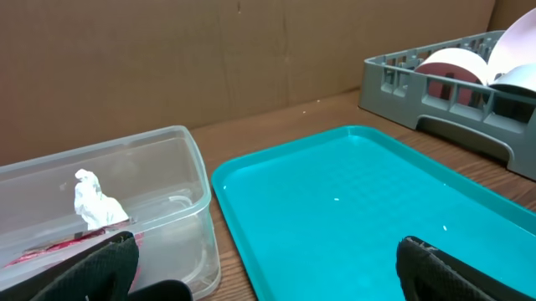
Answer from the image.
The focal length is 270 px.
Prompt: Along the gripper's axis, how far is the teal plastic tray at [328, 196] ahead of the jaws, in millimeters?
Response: Around 230 mm.

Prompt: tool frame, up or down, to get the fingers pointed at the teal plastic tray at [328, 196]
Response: Down.

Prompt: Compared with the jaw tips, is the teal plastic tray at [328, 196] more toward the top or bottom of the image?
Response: Top.

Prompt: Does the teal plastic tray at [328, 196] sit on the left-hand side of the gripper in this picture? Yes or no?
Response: No.

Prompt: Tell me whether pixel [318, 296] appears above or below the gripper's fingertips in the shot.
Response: Below.

